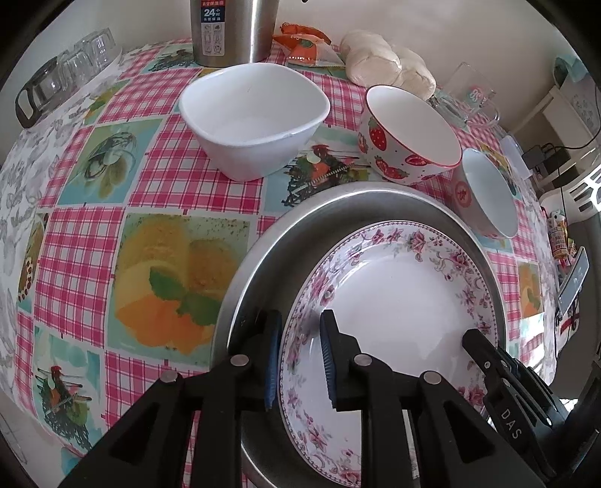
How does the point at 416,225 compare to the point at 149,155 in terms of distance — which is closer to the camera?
the point at 416,225

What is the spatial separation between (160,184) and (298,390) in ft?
0.64

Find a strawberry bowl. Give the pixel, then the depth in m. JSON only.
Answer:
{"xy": [409, 135], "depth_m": 0.215}

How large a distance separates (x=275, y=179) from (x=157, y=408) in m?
0.18

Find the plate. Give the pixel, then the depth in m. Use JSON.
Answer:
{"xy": [406, 312], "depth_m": 0.142}

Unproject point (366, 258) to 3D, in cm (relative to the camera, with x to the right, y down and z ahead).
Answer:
(4.2, 0.0, 14.1)

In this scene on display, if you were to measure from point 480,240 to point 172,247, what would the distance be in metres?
0.33

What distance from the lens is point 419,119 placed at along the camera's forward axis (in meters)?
0.20

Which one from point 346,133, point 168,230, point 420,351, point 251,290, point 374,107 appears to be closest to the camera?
point 251,290

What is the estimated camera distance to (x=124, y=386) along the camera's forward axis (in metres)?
0.12

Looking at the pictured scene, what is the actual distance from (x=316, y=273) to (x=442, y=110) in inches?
15.87

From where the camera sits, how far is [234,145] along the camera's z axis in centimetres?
12.4

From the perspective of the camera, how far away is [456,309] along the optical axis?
15.1 centimetres

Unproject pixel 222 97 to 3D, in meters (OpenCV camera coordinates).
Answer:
(-0.070, -0.147, 0.165)

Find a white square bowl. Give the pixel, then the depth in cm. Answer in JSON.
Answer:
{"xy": [255, 116], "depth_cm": 20.3}

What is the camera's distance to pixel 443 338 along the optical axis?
14.5 centimetres

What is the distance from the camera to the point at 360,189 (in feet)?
0.43

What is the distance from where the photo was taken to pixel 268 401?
0.07m

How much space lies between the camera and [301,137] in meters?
0.15

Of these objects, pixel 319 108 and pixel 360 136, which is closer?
pixel 319 108
